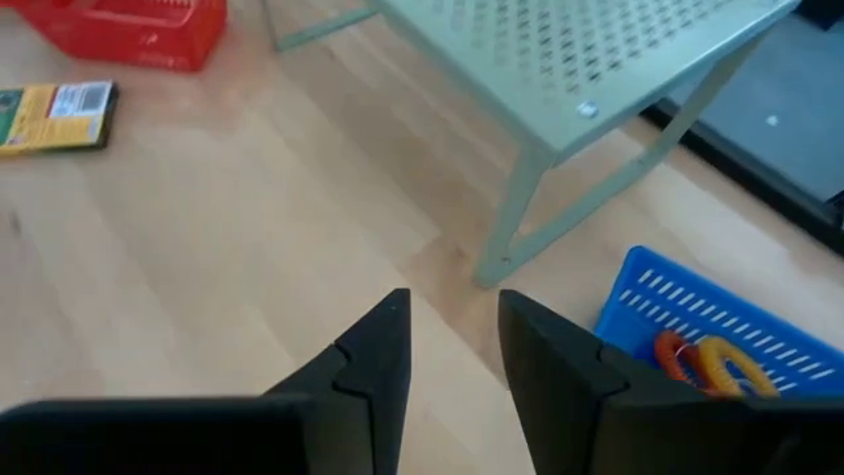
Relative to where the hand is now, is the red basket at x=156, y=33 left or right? Left
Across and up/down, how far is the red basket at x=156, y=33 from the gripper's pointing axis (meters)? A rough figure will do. Left 0.23 m; up 0.09 m
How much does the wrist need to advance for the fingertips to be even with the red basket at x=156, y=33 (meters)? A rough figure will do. 0.29 m
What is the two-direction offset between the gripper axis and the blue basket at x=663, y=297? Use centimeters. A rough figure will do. Right 15 cm; down 8 cm
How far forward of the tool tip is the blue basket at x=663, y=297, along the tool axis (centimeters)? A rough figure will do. 15 cm
